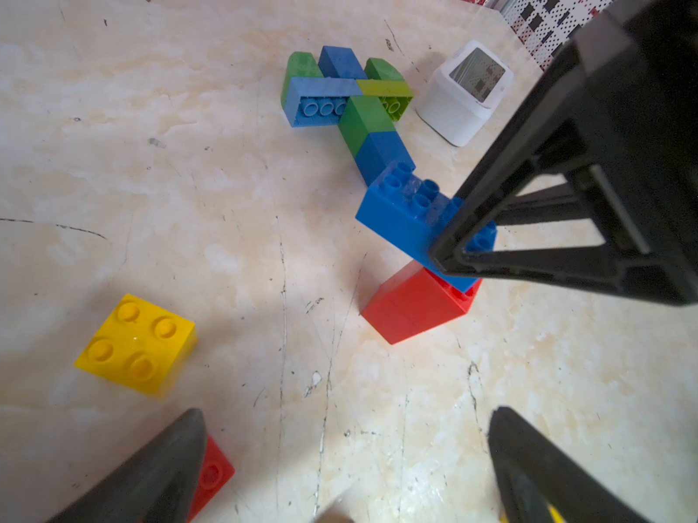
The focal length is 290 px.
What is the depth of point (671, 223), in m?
0.068
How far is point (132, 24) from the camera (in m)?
0.239
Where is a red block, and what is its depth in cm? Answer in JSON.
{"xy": [416, 302], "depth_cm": 16.8}
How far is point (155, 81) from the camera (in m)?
0.226
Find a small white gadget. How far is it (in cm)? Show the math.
Position in the image: (471, 80)
Edges: (437, 69), (491, 114)
Apparent size = √((491 − 437)² + (114 − 69)²) = 70 px
True size ≈ 7.2 cm
Distance = focal length × true size / apparent size = 290 × 7.2 / 70 = 29.8 cm
